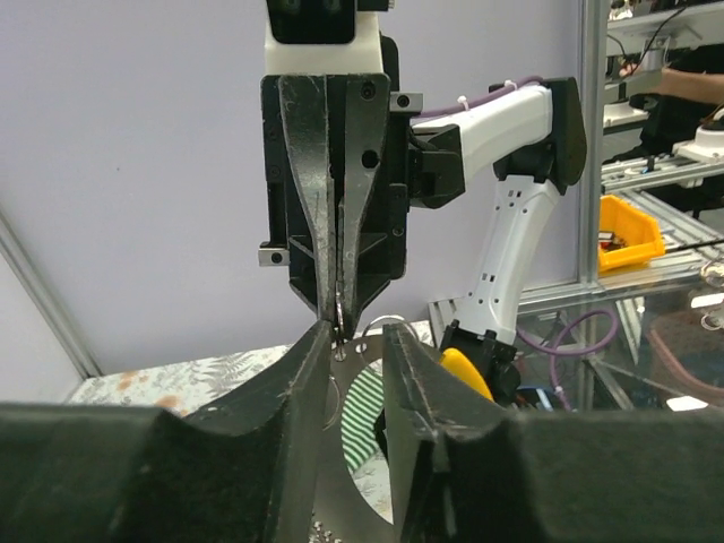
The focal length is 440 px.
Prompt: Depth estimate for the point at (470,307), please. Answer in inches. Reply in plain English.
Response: The point at (470,307) has a depth from the camera of 20.5 in.

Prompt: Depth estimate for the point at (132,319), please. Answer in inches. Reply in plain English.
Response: In camera coordinates, the point at (132,319) has a depth of 34.9 in.

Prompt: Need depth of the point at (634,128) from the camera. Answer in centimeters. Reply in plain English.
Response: The distance from the camera to the point at (634,128) is 157.3 cm.

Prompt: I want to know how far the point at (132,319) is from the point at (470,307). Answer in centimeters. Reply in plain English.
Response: The real-world distance between the point at (132,319) and the point at (470,307) is approximately 70.0 cm.

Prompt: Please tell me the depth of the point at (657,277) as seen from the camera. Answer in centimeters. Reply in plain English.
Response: From the viewpoint of this photo, the point at (657,277) is 78.7 cm away.

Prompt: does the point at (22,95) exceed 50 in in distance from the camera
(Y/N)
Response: N

